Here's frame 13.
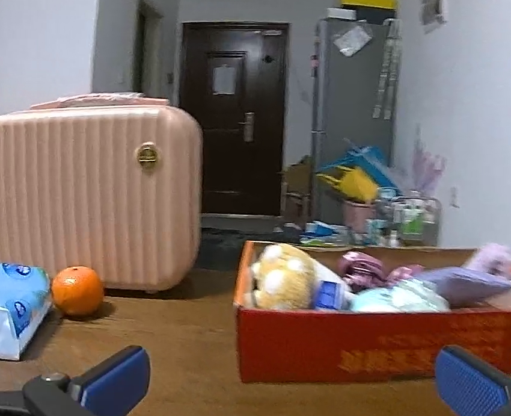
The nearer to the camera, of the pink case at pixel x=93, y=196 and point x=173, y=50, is the pink case at pixel x=93, y=196.
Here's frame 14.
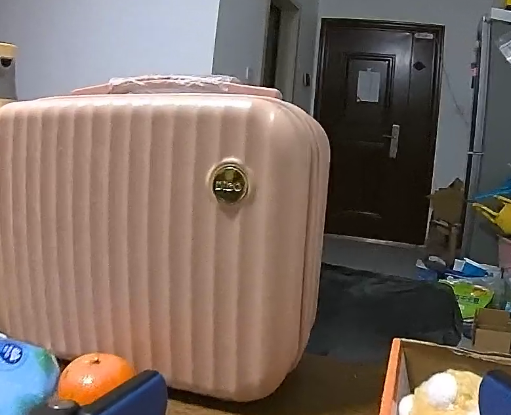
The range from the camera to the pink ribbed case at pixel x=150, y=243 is 35.5 centimeters.
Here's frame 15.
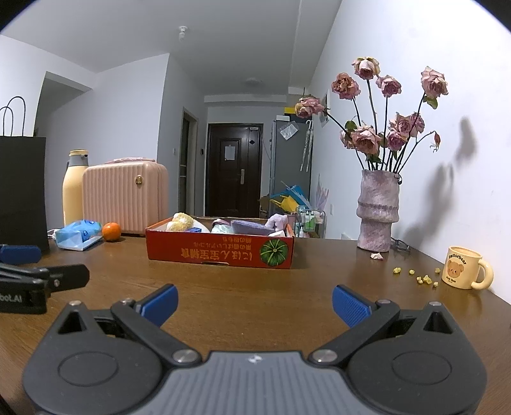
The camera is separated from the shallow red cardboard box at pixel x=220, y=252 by 49.4 centimeters.
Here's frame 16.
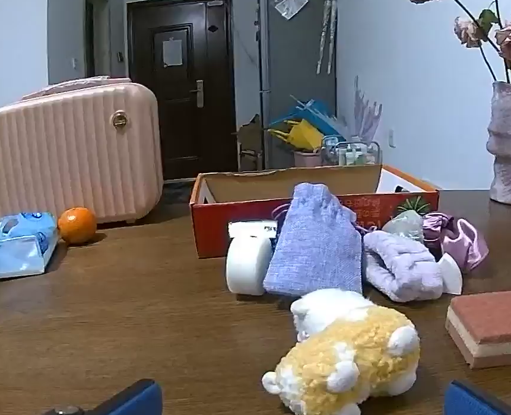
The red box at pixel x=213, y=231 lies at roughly 55.4 centimeters from the camera.
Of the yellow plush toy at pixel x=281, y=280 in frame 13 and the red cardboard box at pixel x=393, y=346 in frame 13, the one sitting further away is the yellow plush toy.
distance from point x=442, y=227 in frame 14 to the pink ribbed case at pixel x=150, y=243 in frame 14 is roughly 417.5 centimeters
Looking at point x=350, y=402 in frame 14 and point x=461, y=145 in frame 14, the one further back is point x=461, y=145 in frame 14.
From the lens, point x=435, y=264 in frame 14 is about 296.8 centimeters away.
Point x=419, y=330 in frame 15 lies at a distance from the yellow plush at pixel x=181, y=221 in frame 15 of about 58.8 centimeters.
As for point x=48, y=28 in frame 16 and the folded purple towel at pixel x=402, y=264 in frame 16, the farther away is point x=48, y=28 in frame 16.
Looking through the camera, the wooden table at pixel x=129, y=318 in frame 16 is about 41.9 centimeters away.
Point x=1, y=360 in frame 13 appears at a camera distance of 37.0 centimeters.
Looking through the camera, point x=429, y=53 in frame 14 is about 426.3 centimeters away.
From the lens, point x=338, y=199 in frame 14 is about 474.7 centimeters away.
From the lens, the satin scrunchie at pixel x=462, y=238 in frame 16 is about 45.2 centimeters away.
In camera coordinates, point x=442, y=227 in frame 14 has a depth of 415.1 centimeters.
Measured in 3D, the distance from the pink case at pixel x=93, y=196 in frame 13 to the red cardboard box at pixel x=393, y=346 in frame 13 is 38.6 centimeters.
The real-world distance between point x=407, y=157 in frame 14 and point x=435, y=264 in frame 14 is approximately 173.9 centimeters.
